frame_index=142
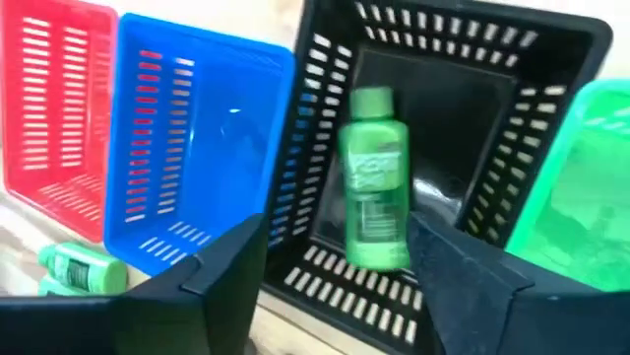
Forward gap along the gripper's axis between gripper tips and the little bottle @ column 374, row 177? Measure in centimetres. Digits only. 6.4
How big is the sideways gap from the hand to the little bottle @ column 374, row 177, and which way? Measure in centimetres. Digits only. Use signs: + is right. 2.1
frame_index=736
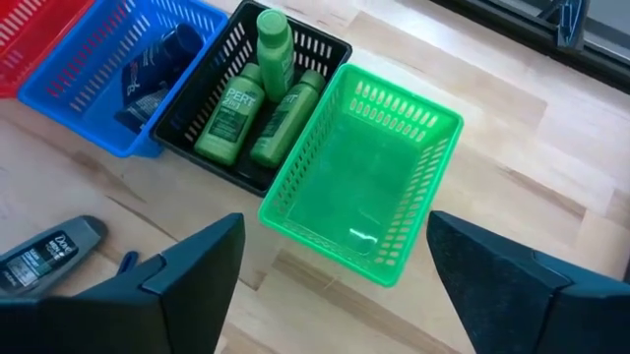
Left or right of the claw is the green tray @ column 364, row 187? right
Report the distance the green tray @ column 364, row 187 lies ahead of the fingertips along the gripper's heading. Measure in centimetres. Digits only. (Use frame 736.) 18.6
